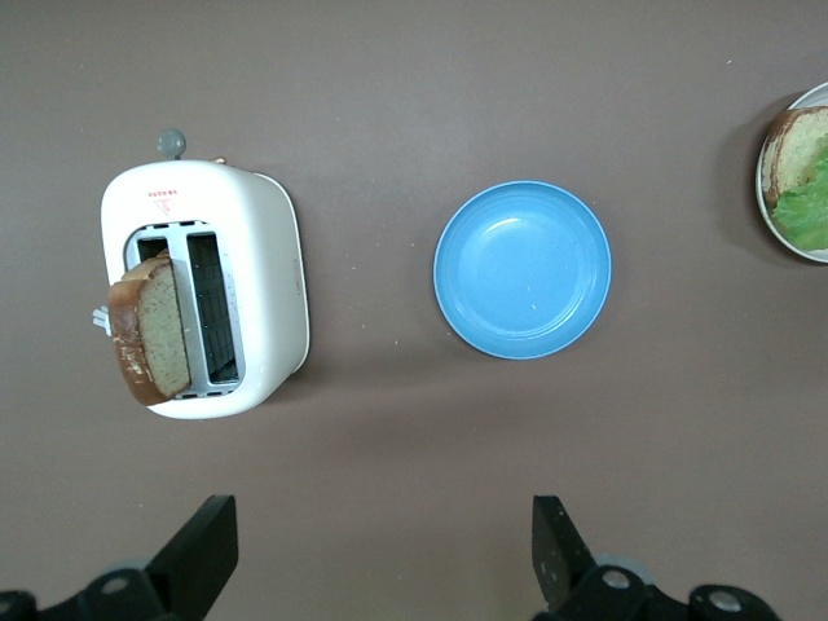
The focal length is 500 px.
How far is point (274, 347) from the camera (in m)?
0.44
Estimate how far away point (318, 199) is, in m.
0.57
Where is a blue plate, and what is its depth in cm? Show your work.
Position in the image: (522, 261)
Edge pixels: (522, 181), (522, 359)
Size in the image = 359 - 181 = 178 px
Actual size: about 19.9 cm
Depth = focal length * actual size / size in the image = 500 * 19.9 / 178 = 55.9 cm
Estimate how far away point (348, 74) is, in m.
0.54
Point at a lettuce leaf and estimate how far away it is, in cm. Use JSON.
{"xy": [800, 214], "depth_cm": 54.0}
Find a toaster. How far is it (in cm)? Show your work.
Position in the image: (223, 219)
Edge pixels: (189, 160), (225, 414)
Size in the image = sqrt((225 - 189)^2 + (414 - 160)^2) = 257 px
Actual size: about 21.5 cm
Depth = focal length * actual size / size in the image = 500 * 21.5 / 257 = 41.8 cm
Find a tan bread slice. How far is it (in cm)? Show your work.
Position in the image: (145, 317)
Edge pixels: (136, 267), (159, 402)
Size in the image = sqrt((159 - 136)^2 + (402 - 267)^2) = 137 px
Actual size: about 10.4 cm
Depth = focal length * actual size / size in the image = 500 * 10.4 / 137 = 38.0 cm
